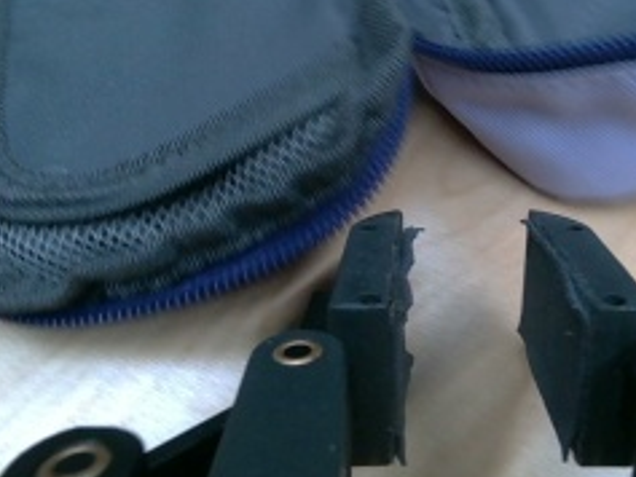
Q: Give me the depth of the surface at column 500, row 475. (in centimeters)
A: 9.8 cm
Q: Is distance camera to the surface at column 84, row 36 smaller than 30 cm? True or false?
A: true
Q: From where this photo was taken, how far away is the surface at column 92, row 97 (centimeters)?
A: 13.6 cm
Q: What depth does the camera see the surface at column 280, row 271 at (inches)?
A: 4.7 in
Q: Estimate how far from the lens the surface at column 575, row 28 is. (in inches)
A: 5.6 in
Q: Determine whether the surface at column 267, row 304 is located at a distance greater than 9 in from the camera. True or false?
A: false
